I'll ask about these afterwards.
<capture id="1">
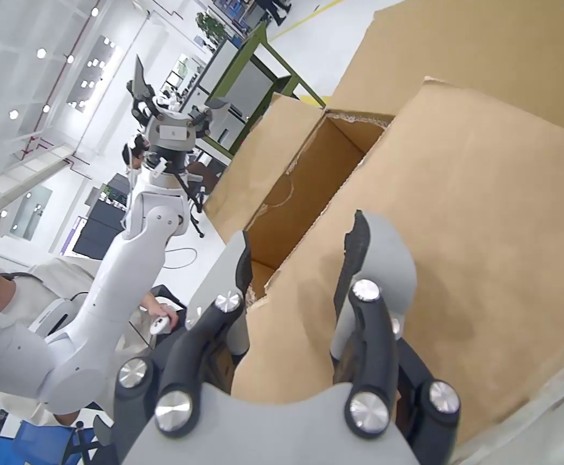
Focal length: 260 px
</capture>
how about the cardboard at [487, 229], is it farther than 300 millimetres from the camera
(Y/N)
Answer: N
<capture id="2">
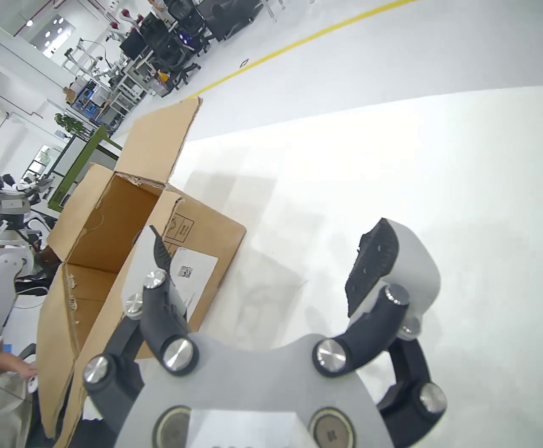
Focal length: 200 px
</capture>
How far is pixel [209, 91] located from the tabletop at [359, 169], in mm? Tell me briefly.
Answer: Close to 3182 millimetres.
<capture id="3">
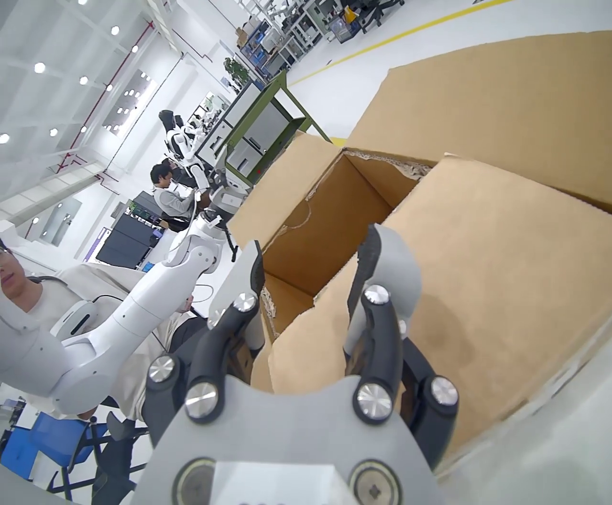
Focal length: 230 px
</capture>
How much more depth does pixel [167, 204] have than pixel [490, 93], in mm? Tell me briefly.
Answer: Pixel [167, 204] is farther by 2397 millimetres.
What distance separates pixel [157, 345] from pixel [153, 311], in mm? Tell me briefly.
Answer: 504 millimetres
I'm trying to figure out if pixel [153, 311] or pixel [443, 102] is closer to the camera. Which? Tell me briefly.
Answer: Pretty sure it's pixel [443, 102].
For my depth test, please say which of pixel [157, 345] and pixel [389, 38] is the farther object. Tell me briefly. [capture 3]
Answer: The farther one is pixel [389, 38].
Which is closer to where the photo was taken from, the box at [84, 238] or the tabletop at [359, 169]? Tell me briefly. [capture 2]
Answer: The closer one is the tabletop.
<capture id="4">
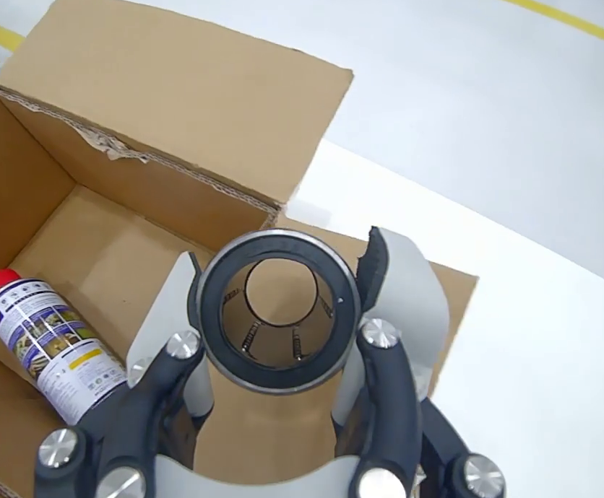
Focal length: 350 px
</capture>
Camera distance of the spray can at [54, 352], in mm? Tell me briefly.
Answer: It's roughly 280 millimetres from the lens.
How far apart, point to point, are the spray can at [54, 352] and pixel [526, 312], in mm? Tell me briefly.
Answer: About 469 millimetres.
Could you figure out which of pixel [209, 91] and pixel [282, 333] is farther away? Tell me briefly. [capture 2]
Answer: Pixel [209, 91] is farther.
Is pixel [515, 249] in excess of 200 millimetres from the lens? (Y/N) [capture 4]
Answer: Y
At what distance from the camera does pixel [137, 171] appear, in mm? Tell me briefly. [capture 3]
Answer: It's roughly 6042 millimetres from the lens.
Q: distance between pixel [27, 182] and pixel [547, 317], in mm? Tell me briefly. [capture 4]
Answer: I'd say 592 millimetres.
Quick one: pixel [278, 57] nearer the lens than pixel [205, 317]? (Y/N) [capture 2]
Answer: N
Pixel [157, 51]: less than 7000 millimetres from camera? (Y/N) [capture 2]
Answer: Y
